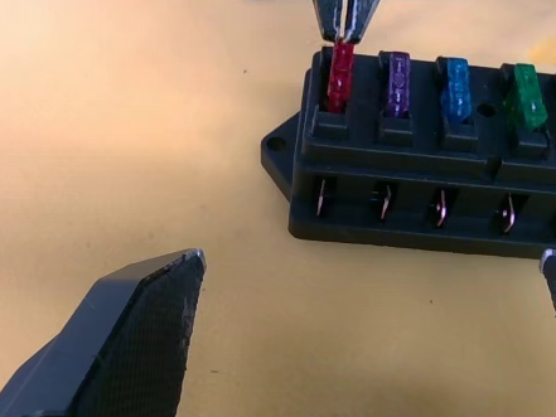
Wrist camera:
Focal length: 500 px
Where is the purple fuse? The purple fuse is in the black fuse holder, between the red and blue fuses.
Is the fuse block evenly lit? Mostly, with soft, warm light
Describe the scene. A black fuse block holding a row of colorful blade fuses sits on a tan surface. A dark pointed tool reaches the red fuse from above, and dark gripper fingers show at the left and right edges.
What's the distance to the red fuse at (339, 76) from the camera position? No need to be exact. roughly 131 mm
